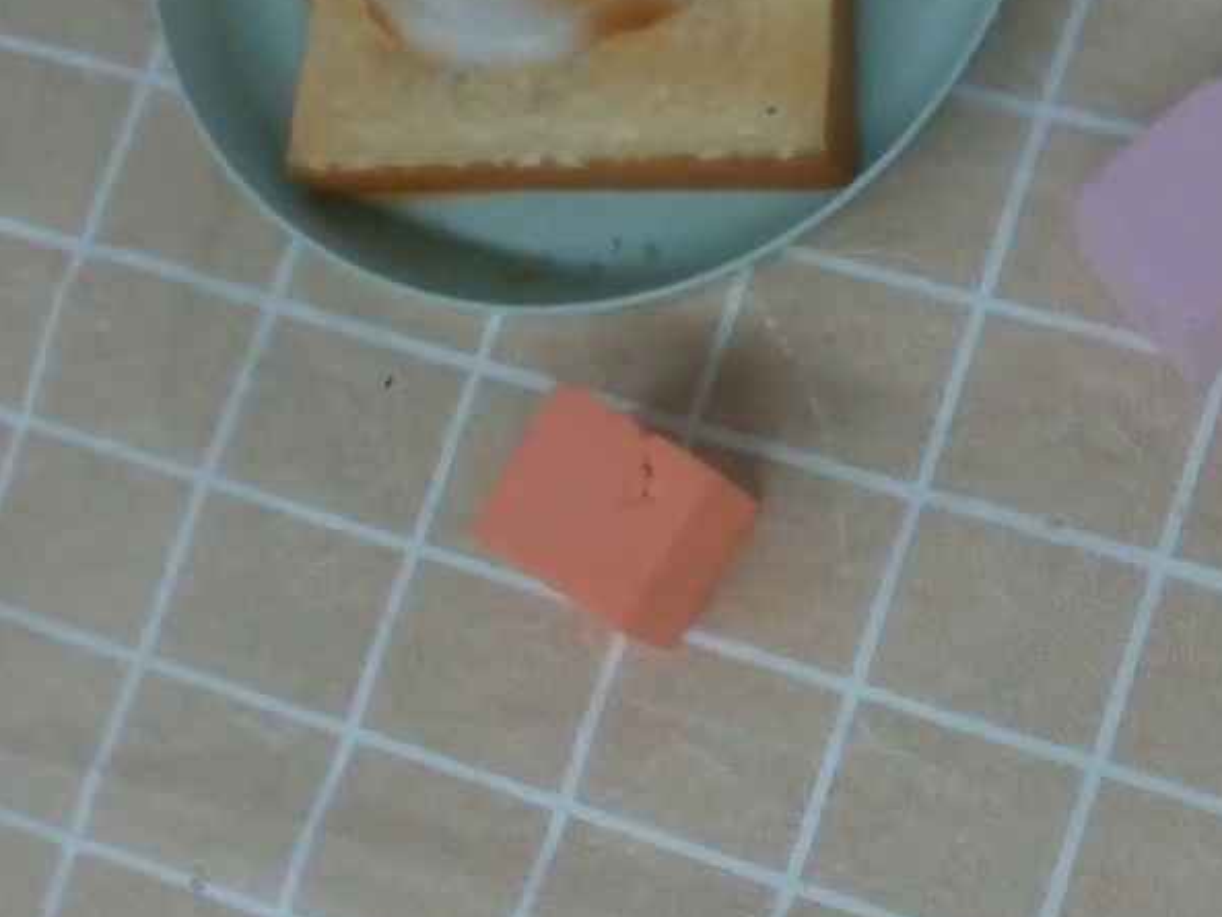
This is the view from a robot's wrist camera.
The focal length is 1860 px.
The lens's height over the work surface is 13.8 inches.
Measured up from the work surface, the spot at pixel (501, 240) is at 0.0 inches.
